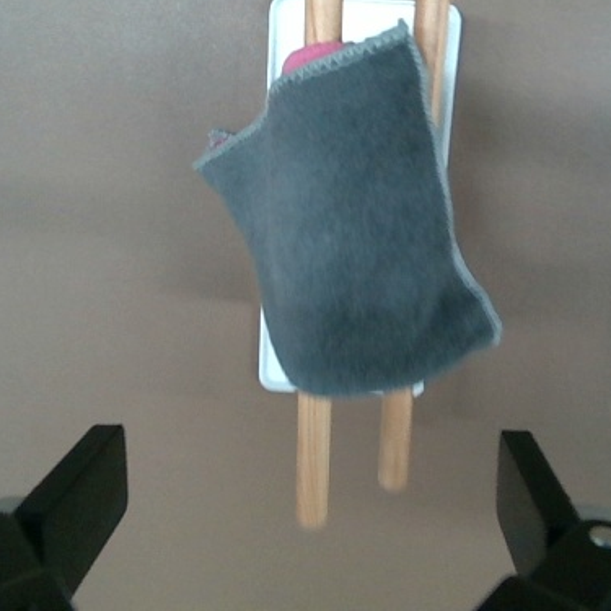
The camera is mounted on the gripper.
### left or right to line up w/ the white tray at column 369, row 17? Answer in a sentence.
To grasp the white tray at column 369, row 17, the jaws have to slide right.

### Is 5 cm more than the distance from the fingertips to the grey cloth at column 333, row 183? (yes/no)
No

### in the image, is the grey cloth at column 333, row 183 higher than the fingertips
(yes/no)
Yes.

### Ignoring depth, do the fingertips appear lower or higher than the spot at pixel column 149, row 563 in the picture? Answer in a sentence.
The fingertips are higher in the picture.

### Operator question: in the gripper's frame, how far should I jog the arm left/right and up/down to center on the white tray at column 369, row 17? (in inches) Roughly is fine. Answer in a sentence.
In gripper coordinates, pointing the fingers straight at the white tray at column 369, row 17 calls for a shift of 1 in right and 6 in up.

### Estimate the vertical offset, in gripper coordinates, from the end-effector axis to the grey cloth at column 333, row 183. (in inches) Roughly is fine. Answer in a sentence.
In the end effector's frame, the vertical correction needed to align with the grey cloth at column 333, row 183 is 3 in up.

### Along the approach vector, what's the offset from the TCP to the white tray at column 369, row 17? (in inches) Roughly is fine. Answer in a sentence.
The approach depth from the fingertips to the white tray at column 369, row 17 is about 8 in.

